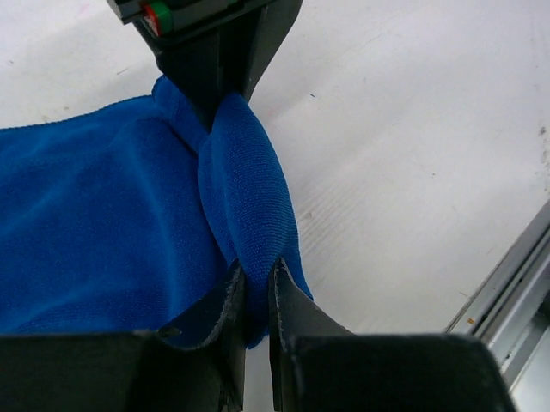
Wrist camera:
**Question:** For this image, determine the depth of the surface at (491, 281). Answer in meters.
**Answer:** 0.190 meters

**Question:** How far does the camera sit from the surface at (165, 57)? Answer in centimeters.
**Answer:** 10.8 centimeters

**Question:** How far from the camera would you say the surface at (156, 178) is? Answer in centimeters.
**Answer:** 18.8 centimeters

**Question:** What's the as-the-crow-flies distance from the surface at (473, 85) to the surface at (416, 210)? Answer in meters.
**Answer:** 0.127 meters

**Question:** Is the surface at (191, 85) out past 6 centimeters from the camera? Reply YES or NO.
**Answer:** YES

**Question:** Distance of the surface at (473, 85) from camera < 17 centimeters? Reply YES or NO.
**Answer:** NO

